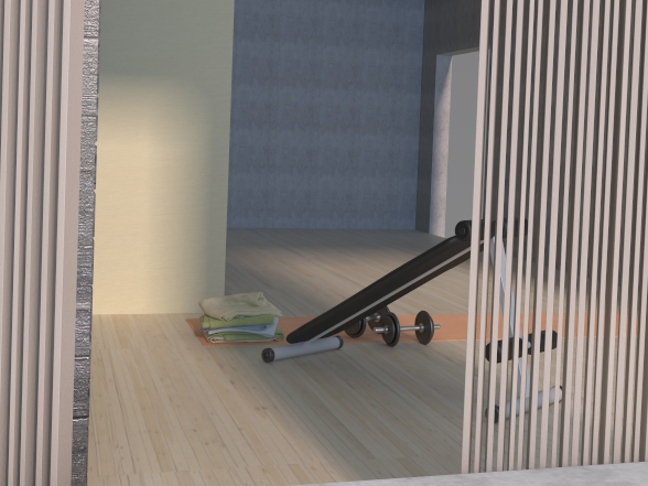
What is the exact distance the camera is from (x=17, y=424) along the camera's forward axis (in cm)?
210

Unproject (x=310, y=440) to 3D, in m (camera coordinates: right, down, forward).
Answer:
(-0.05, 0.68, 3.45)

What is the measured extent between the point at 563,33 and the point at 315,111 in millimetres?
8968

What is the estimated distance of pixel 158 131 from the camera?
18.3 ft

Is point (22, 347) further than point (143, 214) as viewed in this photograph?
No

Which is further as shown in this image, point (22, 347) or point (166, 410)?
point (166, 410)

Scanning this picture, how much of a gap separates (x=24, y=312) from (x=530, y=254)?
1173 mm

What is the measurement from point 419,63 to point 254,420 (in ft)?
27.6

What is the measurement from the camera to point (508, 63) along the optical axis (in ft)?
7.55

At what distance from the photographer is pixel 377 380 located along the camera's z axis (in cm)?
431

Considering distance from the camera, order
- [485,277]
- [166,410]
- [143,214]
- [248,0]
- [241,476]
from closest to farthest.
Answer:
[485,277] → [241,476] → [166,410] → [143,214] → [248,0]

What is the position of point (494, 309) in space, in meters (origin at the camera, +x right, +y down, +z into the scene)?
(0.41, 0.16, 2.37)

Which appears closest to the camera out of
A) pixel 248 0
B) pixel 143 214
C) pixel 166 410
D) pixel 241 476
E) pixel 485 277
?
pixel 485 277

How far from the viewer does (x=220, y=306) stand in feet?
16.7

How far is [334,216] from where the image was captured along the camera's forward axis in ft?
37.5

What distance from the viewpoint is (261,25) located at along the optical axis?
1093 centimetres

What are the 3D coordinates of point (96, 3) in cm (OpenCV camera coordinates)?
(-59, -62, 253)

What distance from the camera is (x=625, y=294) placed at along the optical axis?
2456 mm

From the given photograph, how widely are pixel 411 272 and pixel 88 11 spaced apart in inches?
78.3

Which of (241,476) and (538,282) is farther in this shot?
(241,476)

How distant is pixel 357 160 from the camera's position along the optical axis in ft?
37.4

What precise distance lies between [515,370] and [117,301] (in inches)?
143

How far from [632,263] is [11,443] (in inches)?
60.7
